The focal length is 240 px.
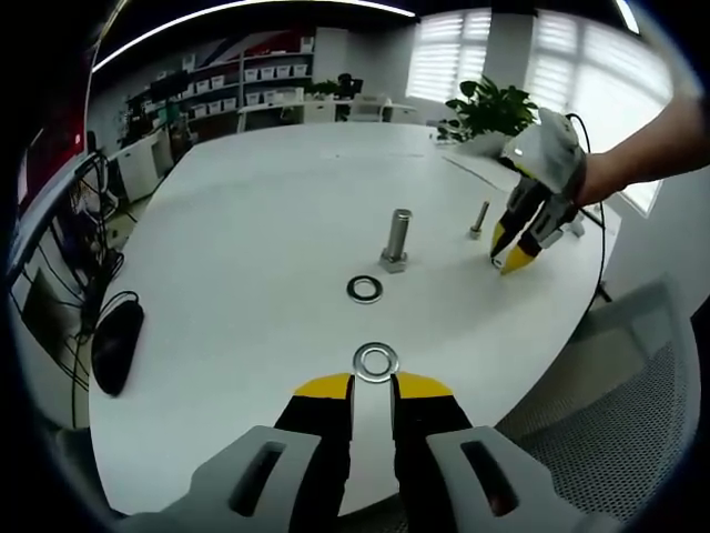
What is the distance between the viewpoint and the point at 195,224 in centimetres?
29.6

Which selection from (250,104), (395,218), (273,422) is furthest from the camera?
(250,104)

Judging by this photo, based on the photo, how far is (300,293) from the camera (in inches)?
8.92

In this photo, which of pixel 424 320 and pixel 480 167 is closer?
pixel 424 320

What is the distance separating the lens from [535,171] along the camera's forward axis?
167 mm

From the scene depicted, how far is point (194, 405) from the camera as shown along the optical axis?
0.128 meters

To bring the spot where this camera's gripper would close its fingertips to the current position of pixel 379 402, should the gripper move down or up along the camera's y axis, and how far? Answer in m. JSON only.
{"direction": "down", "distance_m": 0.049}

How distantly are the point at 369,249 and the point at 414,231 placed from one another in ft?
0.258

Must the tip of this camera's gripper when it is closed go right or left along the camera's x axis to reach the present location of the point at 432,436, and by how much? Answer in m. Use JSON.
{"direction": "right", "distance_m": 0.023}

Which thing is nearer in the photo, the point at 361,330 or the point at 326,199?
the point at 361,330

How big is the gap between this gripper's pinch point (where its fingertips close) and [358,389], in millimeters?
58

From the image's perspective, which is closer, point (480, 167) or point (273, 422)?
point (273, 422)

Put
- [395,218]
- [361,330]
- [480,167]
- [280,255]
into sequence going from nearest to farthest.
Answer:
[361,330] → [395,218] → [280,255] → [480,167]

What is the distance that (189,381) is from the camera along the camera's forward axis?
0.141 m

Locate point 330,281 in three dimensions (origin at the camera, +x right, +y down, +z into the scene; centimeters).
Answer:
(-4.0, 1.1, 24.2)

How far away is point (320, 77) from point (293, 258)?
17.845 ft

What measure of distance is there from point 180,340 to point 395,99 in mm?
4853

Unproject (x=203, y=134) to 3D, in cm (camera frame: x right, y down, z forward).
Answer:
(-335.2, -275.1, 328.2)

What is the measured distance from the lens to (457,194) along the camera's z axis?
44.6cm

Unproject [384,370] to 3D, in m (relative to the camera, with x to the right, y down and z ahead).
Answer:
(0.013, 0.080, 0.178)

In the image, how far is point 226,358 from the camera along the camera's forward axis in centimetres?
16.6

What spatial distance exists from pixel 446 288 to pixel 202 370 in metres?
0.259

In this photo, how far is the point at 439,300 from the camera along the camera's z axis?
0.780 feet

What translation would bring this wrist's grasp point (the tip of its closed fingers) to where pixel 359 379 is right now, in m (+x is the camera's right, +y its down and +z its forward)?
(-0.004, 0.035, 0.047)

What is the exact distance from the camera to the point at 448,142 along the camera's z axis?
765 millimetres

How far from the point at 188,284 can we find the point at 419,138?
3.121 feet

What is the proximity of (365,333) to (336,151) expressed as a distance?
0.542m
